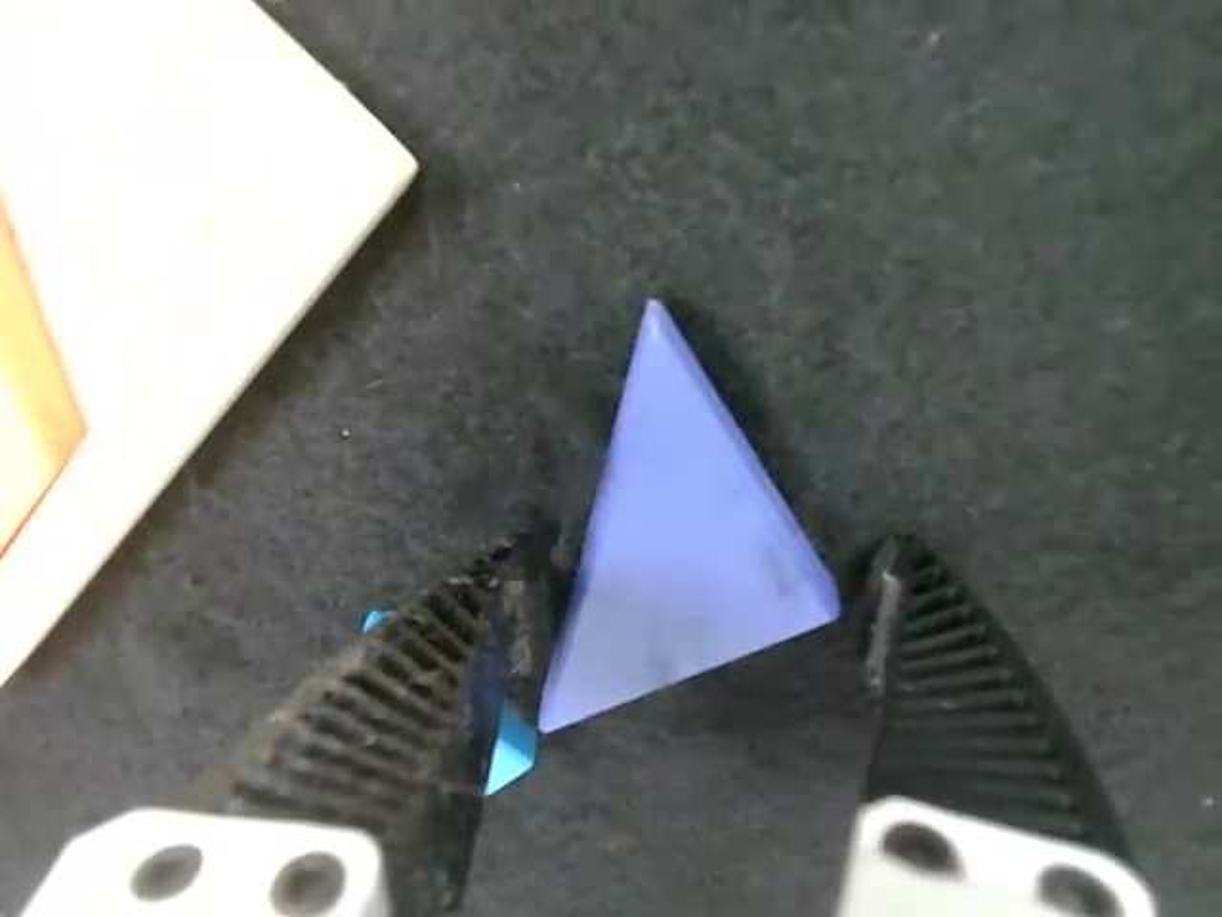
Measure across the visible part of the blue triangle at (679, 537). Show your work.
True size ≈ 3.3 cm
Opposite edges: (592, 514), (830, 578)
Size in the image = √((830 − 592)² + (578 − 514)²) = 246 px
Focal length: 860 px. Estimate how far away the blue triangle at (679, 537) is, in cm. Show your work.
Distance from the camera = focal length × true size ÷ size in the image = 860 × 3.3 ÷ 246 = 11.5 cm
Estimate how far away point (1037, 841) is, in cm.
7.4
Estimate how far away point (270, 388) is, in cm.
11.5
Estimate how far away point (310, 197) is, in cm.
9.9
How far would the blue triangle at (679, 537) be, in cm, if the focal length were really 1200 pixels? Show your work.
Distance from the camera = focal length × true size ÷ size in the image = 1200 × 3.3 ÷ 246 = 16.1 cm
